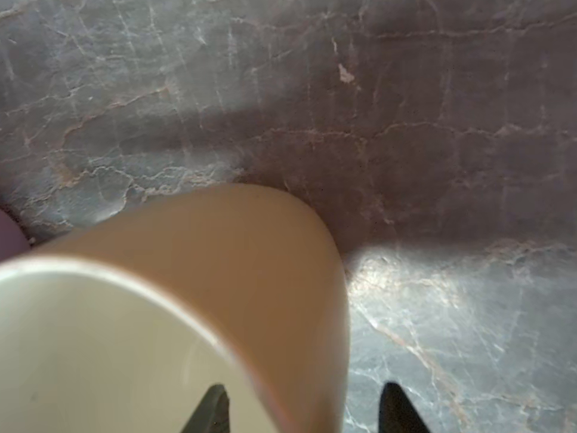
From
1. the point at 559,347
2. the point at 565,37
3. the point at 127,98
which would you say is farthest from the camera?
the point at 127,98

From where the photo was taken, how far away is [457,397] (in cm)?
16.6

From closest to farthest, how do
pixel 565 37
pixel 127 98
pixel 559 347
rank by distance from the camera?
pixel 565 37 < pixel 559 347 < pixel 127 98

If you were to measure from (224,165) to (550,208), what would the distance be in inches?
4.85

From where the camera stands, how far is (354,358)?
0.174 meters

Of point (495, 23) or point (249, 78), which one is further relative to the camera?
point (249, 78)

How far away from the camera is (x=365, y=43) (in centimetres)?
14.1

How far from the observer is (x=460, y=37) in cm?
13.3

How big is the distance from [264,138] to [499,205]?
0.091 metres

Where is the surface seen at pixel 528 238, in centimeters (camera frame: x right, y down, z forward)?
(8.7, 0.7, 14.4)

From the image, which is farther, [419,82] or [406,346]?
[406,346]

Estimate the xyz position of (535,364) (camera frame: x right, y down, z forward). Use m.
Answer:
(0.094, 0.051, 0.154)

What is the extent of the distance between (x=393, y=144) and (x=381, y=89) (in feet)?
0.064

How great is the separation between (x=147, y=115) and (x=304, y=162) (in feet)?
0.232

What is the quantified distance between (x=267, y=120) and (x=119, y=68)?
6.9 cm

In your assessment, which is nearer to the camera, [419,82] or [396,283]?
[419,82]

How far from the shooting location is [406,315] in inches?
6.43

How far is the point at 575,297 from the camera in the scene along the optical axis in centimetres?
14.5

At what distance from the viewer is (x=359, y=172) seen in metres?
0.154

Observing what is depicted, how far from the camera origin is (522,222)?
0.143 metres

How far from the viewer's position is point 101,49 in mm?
169

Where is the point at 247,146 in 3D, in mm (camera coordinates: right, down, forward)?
(-16, -27, 163)

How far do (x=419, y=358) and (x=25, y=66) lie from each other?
209mm
